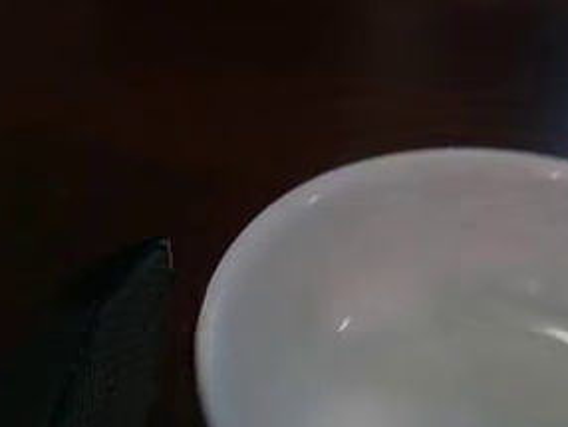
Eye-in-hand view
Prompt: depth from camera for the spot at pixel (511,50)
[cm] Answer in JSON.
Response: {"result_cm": 41.6}

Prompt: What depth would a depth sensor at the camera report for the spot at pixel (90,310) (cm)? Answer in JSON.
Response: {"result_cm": 8.6}

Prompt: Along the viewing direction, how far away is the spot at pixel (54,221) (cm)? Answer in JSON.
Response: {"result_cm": 29.0}

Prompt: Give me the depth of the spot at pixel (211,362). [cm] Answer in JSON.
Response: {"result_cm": 17.8}

